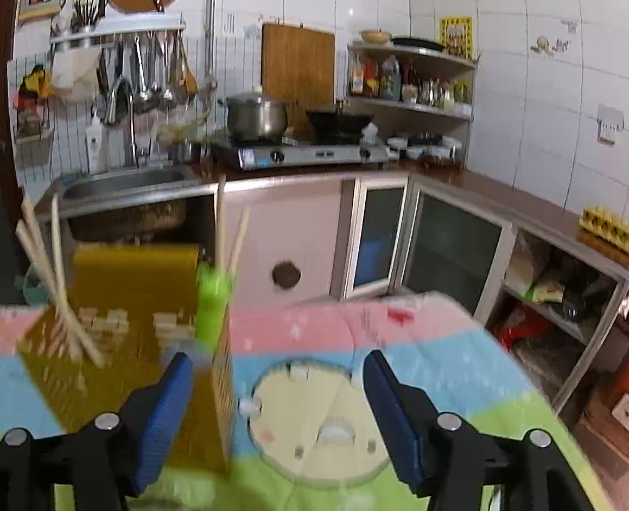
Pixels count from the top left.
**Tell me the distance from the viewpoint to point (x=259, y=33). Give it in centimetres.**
138.4

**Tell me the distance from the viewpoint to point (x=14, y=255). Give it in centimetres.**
113.3

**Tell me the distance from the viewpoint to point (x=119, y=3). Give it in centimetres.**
95.0

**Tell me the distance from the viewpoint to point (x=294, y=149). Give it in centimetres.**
121.3

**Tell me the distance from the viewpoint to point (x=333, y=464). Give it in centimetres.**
24.0

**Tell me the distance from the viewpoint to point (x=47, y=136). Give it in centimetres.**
94.9

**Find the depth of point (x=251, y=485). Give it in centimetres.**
21.9

